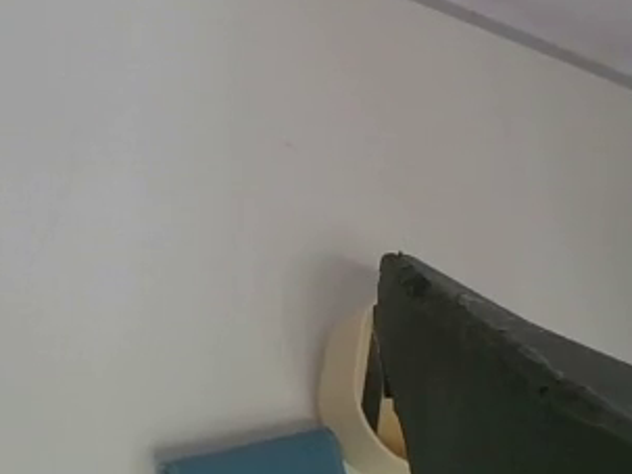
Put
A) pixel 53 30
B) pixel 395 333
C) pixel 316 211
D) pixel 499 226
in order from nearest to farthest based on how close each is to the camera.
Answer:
pixel 395 333 → pixel 53 30 → pixel 316 211 → pixel 499 226

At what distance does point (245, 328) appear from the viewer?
526 millimetres

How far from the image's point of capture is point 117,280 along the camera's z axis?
0.49 metres

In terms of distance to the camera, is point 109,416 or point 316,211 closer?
point 109,416

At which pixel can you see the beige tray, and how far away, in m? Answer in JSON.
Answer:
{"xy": [345, 391], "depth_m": 0.512}

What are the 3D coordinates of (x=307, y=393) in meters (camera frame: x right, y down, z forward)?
(-0.008, 0.089, 0.534)

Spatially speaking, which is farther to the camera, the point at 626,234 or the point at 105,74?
the point at 626,234

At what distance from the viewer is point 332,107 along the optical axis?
25.09 inches

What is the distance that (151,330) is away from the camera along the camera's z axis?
490 mm

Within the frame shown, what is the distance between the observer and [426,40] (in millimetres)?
726

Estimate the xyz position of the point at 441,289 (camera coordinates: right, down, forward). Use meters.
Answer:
(0.016, 0.007, 0.130)

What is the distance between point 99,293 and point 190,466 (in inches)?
4.03

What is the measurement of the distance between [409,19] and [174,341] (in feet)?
1.18

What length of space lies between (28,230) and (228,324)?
12.7cm

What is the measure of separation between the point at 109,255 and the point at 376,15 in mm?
323

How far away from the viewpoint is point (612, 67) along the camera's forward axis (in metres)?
0.86

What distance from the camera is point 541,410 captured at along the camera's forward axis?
0.10 meters

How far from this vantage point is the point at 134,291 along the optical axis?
493mm
